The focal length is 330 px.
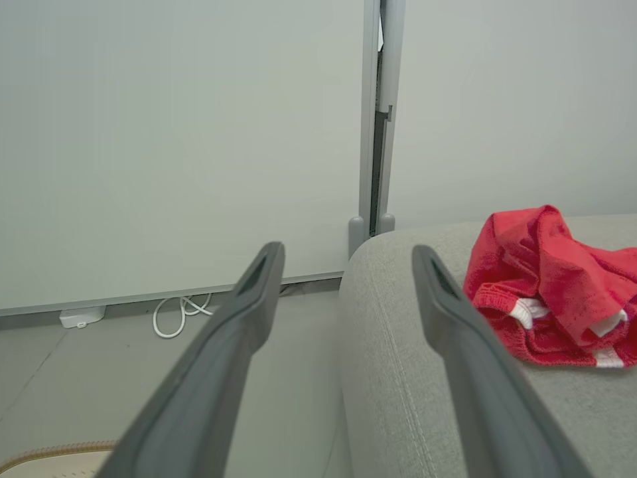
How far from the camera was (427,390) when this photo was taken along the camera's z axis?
276 millimetres

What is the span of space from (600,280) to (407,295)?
0.191m

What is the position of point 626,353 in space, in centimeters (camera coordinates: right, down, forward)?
(25.2, 9.5, 23.6)

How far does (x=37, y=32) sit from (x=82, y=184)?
273 mm

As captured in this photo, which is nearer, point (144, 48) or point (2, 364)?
point (144, 48)

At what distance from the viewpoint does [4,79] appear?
0.583 meters

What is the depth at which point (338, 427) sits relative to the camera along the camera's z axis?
23.80 inches

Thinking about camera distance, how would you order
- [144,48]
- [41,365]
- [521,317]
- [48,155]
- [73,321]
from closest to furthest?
[521,317] → [144,48] → [48,155] → [41,365] → [73,321]

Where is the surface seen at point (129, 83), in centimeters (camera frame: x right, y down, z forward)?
(-34.3, -28.3, 60.9)

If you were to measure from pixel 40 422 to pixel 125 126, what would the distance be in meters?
0.592

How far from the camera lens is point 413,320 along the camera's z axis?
1.123 ft

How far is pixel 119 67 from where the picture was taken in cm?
59.5

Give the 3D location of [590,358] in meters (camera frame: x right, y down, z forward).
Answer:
(0.227, 0.100, 0.245)

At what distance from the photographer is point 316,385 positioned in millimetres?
686

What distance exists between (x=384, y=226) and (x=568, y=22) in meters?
0.586

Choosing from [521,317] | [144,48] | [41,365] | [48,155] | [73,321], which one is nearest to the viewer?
[521,317]

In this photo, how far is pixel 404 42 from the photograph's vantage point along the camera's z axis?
2.016 feet

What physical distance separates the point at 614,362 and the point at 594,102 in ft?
2.434

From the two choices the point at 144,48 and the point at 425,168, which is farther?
the point at 425,168

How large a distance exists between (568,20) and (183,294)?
1.074 meters

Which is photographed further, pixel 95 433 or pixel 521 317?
pixel 95 433

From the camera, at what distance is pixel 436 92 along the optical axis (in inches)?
26.27

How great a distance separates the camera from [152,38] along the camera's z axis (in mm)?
578
